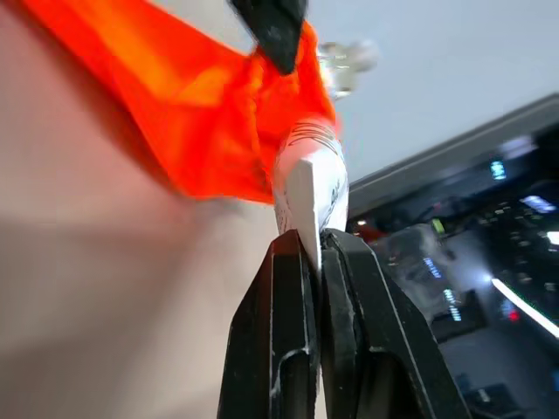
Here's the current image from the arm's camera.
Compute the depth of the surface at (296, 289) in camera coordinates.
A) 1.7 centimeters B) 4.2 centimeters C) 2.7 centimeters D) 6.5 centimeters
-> D
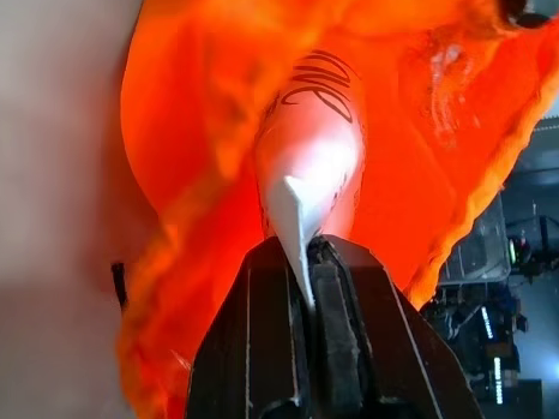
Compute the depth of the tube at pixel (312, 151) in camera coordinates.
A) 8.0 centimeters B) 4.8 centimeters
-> A
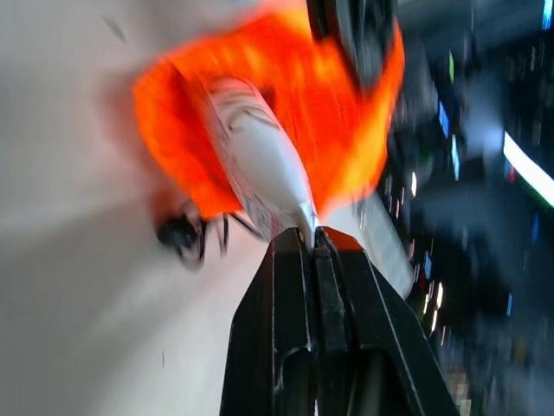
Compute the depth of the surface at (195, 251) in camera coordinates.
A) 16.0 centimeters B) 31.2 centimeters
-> A
